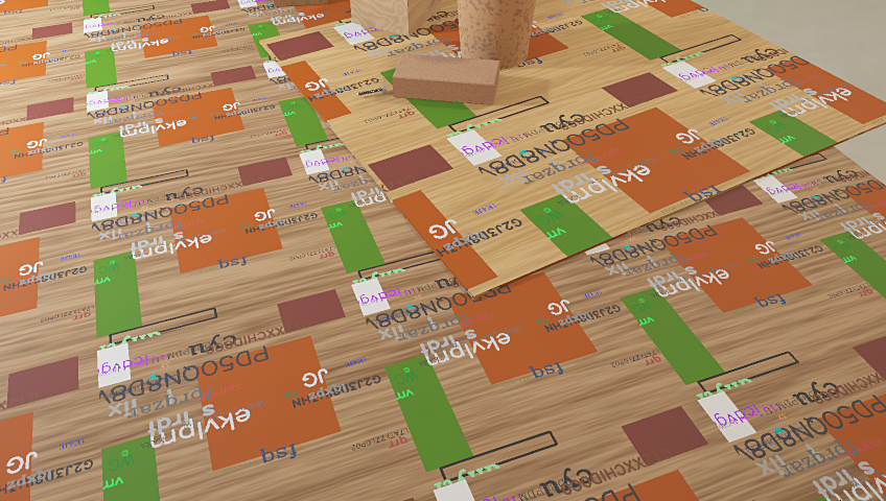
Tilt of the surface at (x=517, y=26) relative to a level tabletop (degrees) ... 86 degrees
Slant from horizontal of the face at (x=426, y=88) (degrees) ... 90 degrees
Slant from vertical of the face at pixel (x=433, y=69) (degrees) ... 90 degrees
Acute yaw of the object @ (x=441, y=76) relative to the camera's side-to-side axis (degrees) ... 9 degrees
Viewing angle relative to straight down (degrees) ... 47 degrees
